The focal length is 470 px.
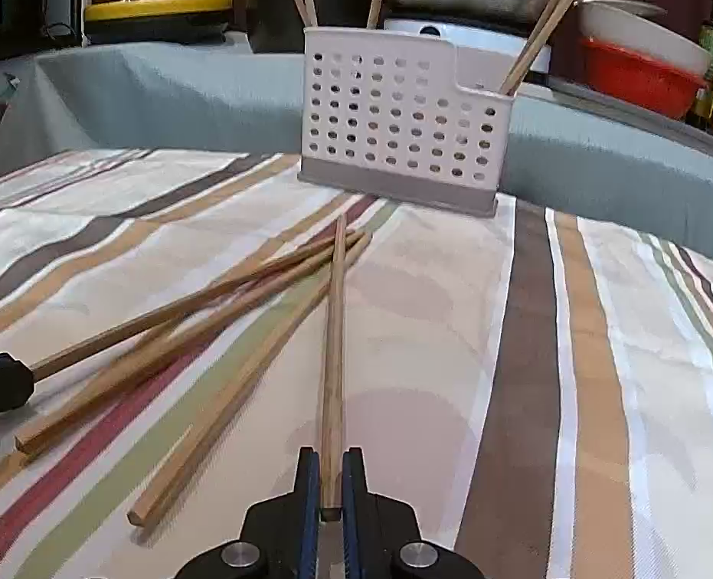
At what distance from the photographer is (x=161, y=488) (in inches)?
4.77

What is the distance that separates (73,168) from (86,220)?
215 millimetres

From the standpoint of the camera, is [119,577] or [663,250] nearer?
[119,577]

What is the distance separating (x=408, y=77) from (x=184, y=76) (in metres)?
0.41

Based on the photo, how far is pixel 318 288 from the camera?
248 mm

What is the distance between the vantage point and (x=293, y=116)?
0.57m

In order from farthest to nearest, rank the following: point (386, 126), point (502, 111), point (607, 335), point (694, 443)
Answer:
point (386, 126)
point (502, 111)
point (607, 335)
point (694, 443)

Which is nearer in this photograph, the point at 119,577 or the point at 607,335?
the point at 119,577

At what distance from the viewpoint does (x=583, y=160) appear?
48.2 centimetres

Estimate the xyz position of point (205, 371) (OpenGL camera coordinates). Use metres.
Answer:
(-0.061, -0.032, -0.183)

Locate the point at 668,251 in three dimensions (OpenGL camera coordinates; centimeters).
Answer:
(30.8, 4.7, -39.2)

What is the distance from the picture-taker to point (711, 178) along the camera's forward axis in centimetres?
43.6

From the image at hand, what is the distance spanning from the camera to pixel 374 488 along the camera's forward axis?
141mm

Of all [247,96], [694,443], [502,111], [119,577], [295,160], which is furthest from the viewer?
[247,96]

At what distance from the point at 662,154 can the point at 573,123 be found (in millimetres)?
117

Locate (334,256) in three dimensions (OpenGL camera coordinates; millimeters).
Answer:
(-13, 20, -275)

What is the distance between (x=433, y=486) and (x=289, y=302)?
12.4 cm

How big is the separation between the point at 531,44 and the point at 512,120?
201 millimetres

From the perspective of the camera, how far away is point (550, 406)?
183 mm

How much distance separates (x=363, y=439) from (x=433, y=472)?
0.090ft

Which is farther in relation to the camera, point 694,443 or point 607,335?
point 607,335

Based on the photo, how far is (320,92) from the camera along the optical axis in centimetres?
39.5

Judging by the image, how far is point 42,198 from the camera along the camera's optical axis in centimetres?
37.5
